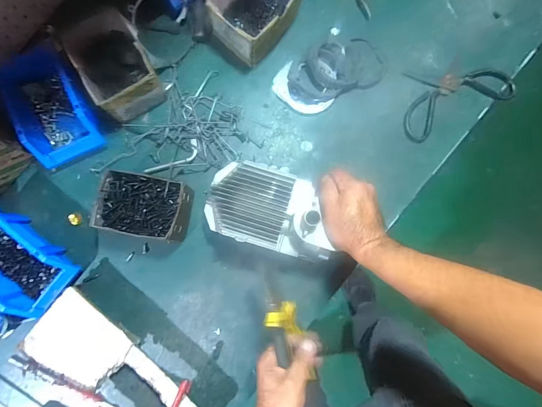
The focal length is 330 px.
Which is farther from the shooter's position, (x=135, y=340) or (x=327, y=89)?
(x=327, y=89)

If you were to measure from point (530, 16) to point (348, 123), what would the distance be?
1.312 feet

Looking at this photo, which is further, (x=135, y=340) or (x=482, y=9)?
(x=482, y=9)

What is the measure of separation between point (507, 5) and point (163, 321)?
88.1 centimetres

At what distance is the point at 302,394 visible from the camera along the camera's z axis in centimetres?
42.0

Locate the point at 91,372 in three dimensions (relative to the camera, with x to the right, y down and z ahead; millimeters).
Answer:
(-301, 283, 525)

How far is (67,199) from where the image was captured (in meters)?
0.596

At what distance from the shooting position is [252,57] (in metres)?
0.593

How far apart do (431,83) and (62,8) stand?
719 millimetres

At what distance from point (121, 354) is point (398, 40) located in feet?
2.488

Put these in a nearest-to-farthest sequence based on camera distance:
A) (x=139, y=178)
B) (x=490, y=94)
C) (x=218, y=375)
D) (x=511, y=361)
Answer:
1. (x=511, y=361)
2. (x=139, y=178)
3. (x=218, y=375)
4. (x=490, y=94)

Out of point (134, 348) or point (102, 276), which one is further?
point (102, 276)

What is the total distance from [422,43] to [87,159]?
2.215 feet

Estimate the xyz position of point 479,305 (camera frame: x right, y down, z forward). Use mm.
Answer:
(190, 94, 319)

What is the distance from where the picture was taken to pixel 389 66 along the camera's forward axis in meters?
0.649

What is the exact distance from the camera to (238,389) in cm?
57.8

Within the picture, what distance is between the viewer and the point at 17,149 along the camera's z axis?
0.556m

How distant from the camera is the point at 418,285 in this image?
1.221 feet

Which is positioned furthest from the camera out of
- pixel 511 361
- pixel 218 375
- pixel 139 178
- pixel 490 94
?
pixel 490 94

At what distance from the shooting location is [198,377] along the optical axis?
1.923 feet

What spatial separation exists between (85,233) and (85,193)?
0.076 metres

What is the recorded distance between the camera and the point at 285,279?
601mm

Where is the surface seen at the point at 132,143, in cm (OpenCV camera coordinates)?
(-26.5, -11.3, 60.4)
